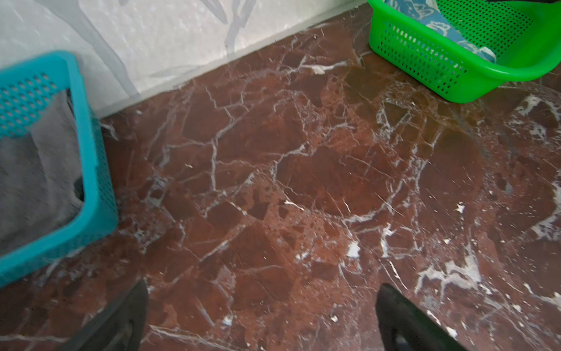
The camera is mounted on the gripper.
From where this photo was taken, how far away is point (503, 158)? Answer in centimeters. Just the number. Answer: 37.0
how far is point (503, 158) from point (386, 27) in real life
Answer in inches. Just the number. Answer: 9.9
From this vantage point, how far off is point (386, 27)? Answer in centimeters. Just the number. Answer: 38.0
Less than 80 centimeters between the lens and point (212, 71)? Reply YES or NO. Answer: YES
